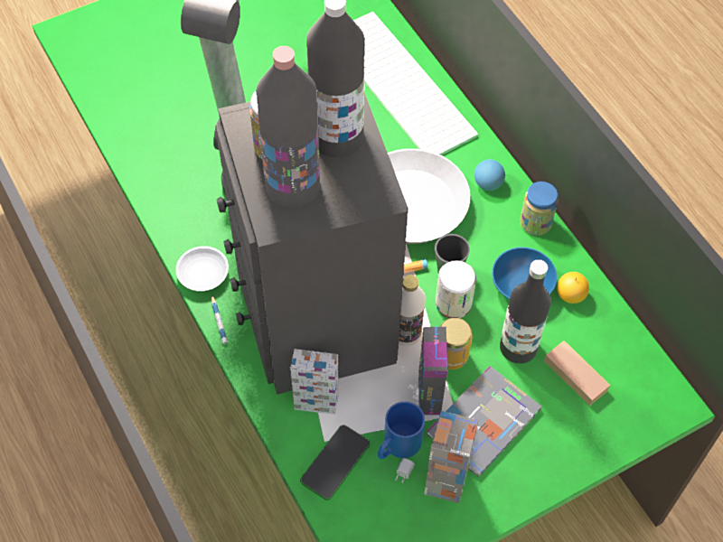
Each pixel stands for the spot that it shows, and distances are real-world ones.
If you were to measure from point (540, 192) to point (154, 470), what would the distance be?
97.6cm

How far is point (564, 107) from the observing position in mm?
2353

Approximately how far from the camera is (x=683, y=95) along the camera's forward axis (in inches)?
139.16

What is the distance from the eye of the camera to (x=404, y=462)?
2.20 m

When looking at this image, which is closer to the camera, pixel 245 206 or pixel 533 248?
pixel 245 206

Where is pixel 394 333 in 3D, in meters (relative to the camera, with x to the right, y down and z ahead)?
(0.062, 0.118, 2.227)

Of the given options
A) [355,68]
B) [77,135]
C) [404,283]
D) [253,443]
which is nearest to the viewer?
[355,68]

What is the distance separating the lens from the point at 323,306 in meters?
2.06

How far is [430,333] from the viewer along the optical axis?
2.16 m

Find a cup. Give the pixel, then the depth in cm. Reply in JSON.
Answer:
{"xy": [451, 249], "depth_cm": 243.2}

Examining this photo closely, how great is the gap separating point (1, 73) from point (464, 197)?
172.9 centimetres

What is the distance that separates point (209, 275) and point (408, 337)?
439mm

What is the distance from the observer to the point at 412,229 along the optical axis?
2499 millimetres

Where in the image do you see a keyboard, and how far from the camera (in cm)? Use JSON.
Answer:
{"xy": [410, 92], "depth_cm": 268.2}

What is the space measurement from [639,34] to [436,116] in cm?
128.7

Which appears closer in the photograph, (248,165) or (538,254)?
(248,165)

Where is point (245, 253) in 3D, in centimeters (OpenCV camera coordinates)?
(-19.8, -3.0, 202.0)

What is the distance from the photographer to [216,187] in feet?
8.40

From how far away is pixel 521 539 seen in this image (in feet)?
9.22
